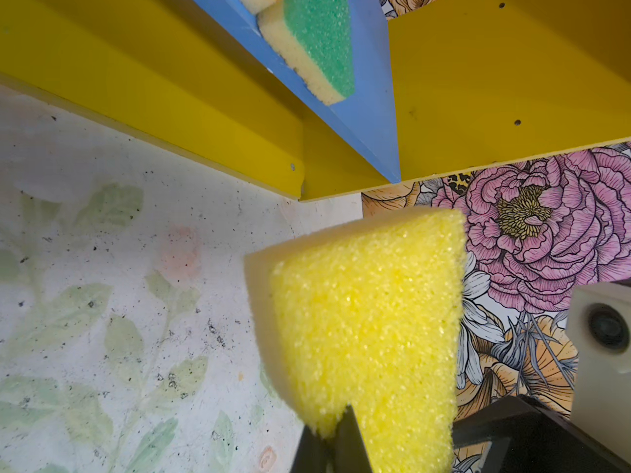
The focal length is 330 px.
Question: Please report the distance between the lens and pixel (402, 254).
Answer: 9.2 centimeters

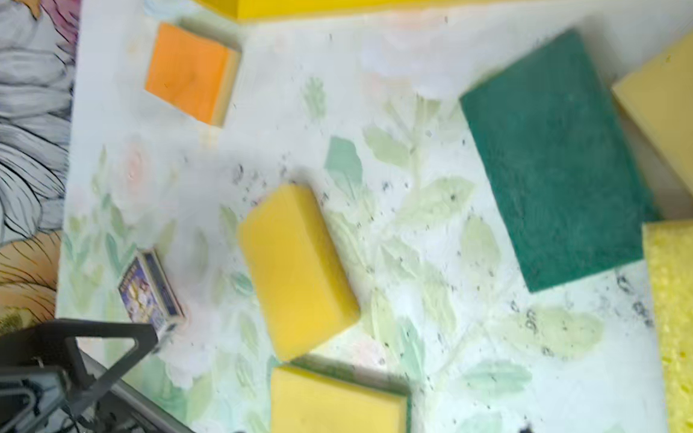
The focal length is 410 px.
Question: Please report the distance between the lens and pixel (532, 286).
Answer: 20.8 centimeters

